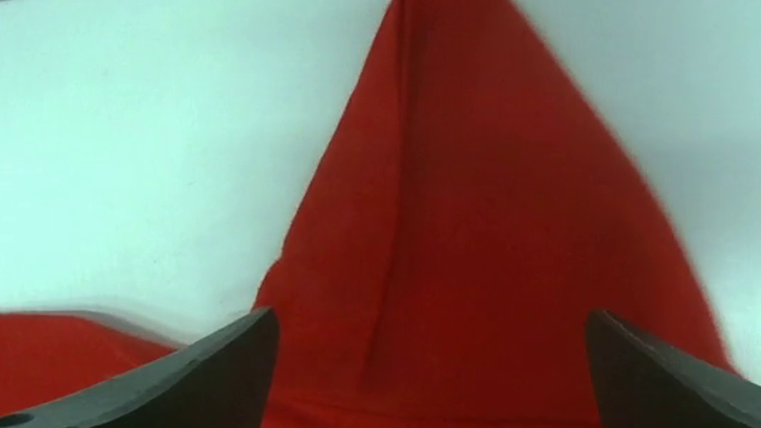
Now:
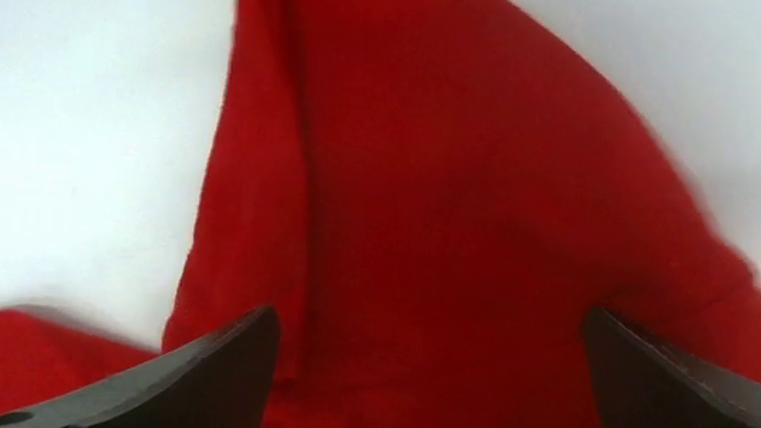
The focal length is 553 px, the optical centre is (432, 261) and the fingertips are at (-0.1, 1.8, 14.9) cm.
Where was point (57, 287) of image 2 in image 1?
[127, 292]
